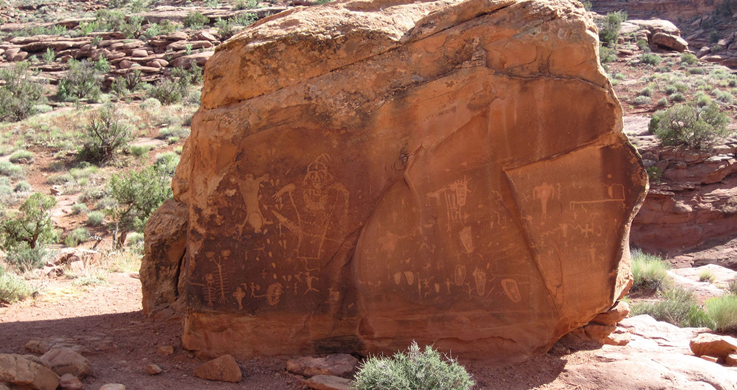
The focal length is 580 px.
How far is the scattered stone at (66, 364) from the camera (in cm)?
427.7
